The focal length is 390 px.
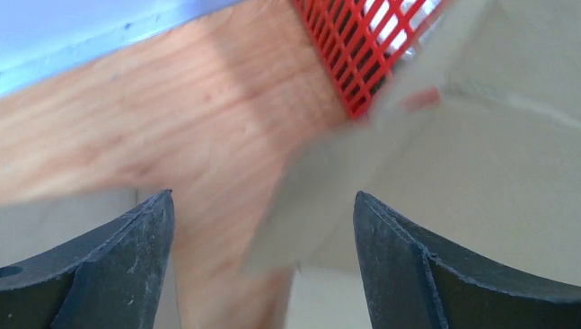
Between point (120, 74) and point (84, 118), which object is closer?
point (84, 118)

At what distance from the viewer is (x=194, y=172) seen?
39.4 cm

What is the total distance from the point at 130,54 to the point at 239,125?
0.473ft

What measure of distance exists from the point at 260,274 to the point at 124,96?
0.761 ft

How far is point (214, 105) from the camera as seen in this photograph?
42.4 cm

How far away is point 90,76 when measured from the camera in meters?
0.40

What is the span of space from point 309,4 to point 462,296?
0.44m

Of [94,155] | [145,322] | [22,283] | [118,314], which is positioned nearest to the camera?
[22,283]

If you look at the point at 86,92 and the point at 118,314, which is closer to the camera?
the point at 118,314

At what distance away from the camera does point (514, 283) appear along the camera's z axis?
7.2cm

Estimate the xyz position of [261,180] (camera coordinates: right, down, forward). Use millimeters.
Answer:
(-31, 16, 411)

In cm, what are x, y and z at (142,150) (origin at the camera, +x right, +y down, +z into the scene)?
(-15.1, -1.4, 38.6)

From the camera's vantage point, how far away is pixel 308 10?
46.1cm

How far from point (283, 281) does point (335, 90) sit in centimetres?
22.7

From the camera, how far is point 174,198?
0.38 metres

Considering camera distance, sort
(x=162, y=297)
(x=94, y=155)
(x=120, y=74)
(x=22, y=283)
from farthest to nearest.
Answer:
(x=120, y=74) > (x=94, y=155) > (x=162, y=297) > (x=22, y=283)

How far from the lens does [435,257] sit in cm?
9.0

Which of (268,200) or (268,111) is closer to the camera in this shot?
(268,200)

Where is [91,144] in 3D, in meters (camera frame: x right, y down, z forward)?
(-0.199, -0.020, 0.373)

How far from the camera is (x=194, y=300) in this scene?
0.35 m

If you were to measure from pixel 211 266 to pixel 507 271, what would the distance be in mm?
317

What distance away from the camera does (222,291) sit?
0.36m

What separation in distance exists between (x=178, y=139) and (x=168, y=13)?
0.16 m
